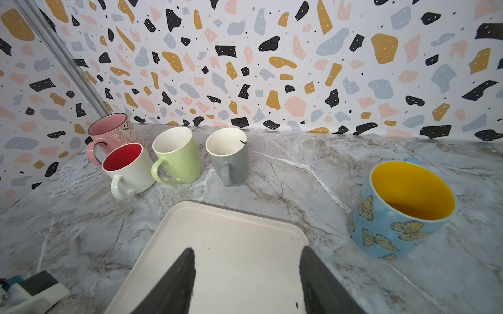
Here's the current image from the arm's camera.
**Which way is the grey mug near (226, 143) from the gripper, left or right?**
left

**fingertips to the grey mug near (226, 143), forward component along the gripper's axis only? (Unit: meters)**
0.286

**fingertips to the butterfly mug near (404, 205), forward component along the gripper's axis only? (Unit: meters)**
0.141

**So is the butterfly mug near (404, 205) left of the fingers, or right of them?**
right

**Sideways, where's the green mug near (182, 161) compared to the fingertips? (Unit: meters)**
left by 0.137

**From the fingertips, how far forward (along the gripper axis) is the green mug near (182, 161)? (Unit: meters)**
0.256

